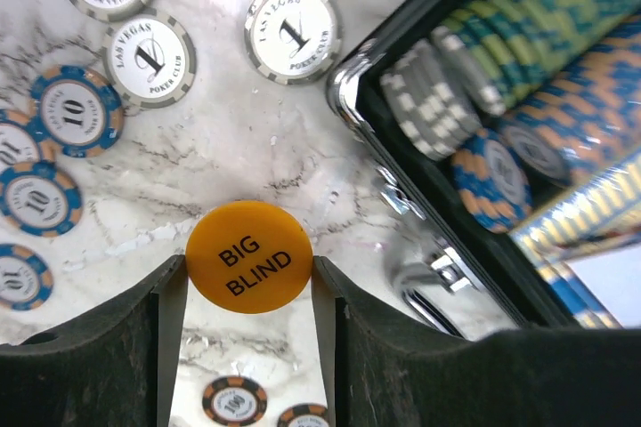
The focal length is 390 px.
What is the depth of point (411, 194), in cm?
15.0
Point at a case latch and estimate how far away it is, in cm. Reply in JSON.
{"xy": [395, 197], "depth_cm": 15.2}
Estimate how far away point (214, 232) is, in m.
0.142
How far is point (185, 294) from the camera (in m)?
0.140
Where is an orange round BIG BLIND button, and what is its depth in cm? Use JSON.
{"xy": [248, 256], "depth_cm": 14.6}
